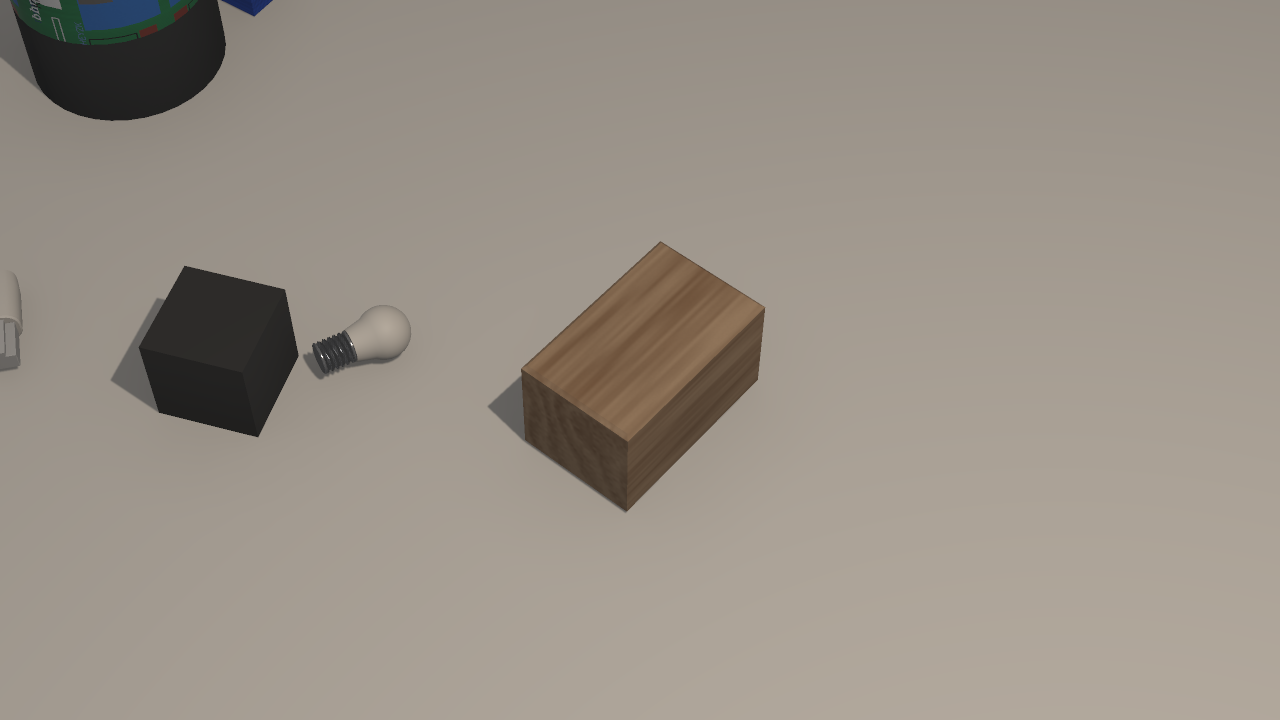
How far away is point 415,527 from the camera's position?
25.34 inches

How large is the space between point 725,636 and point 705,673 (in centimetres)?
1.5

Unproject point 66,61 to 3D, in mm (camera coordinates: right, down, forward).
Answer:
(-216, -112, 733)

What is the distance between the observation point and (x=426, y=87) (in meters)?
0.768

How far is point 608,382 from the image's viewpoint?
24.68 inches

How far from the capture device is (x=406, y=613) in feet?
2.046

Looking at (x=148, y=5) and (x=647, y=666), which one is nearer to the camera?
(x=647, y=666)

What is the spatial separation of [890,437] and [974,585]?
2.47 inches

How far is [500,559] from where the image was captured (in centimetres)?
63.6

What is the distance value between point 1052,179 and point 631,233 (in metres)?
0.163

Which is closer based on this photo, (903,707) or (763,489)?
(903,707)

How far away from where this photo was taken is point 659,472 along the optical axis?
2.138ft

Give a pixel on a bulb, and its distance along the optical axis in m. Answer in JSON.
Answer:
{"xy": [366, 339], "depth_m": 0.672}

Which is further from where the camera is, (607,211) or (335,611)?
(607,211)

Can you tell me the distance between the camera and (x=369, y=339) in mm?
672

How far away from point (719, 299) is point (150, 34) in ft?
0.805

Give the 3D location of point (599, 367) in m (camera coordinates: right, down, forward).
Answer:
(-0.013, 0.002, 0.631)

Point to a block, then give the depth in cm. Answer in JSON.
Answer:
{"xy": [642, 374], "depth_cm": 62.9}

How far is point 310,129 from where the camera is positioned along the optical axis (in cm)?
75.3
